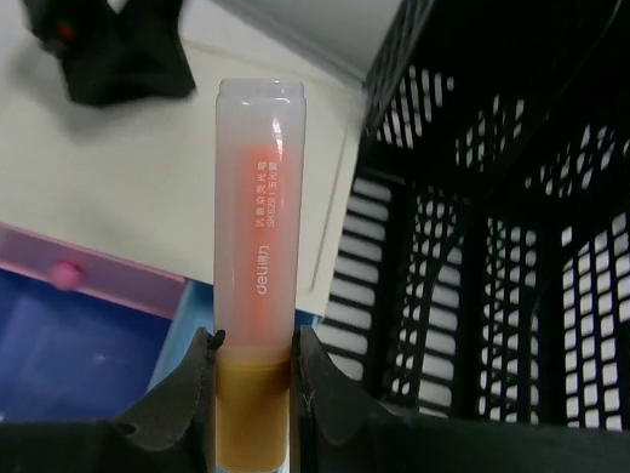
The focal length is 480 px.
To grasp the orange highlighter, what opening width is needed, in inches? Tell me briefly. Roughly 0.9 inches.
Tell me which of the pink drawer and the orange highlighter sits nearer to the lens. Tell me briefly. That's the orange highlighter.
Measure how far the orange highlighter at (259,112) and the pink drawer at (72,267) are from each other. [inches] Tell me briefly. About 7.9 inches apart.
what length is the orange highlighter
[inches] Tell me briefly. It measures roughly 4.1 inches.
